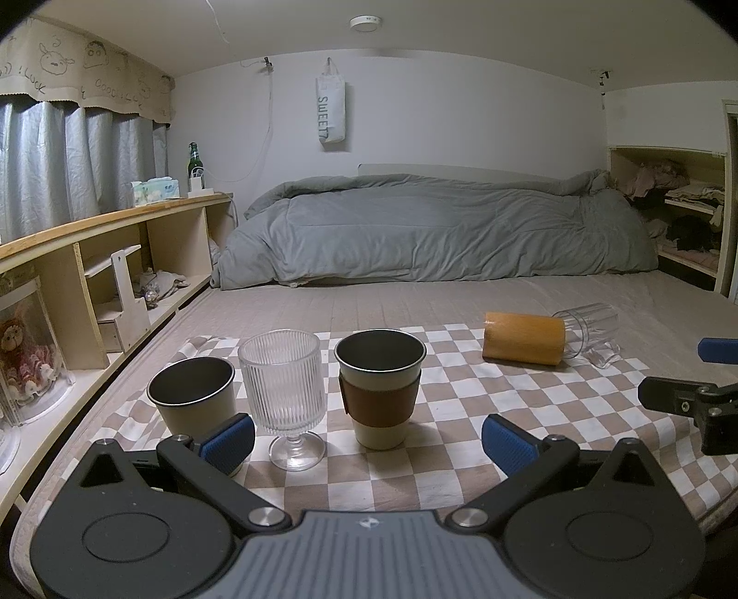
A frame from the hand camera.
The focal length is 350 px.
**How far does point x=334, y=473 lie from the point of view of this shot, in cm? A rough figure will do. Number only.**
30

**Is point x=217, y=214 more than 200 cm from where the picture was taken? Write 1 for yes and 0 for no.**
0

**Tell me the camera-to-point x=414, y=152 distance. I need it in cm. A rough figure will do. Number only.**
133

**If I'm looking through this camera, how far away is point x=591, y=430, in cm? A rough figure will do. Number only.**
32

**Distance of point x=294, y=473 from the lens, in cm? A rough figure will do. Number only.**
30

